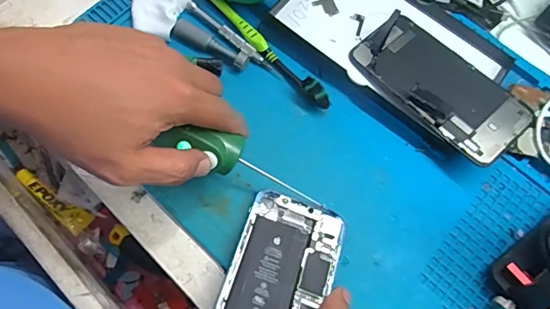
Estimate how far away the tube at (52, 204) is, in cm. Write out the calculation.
Endpoints: (19, 169), (86, 227)
Real span ≈ 8.9 cm
Span in the image = √((86 − 19)² + (227 − 169)²) = 89 px
Focal length ≈ 450 px
Distance = focal length × real span / span in the image = 450 × 8.9 / 89 = 45.0 cm
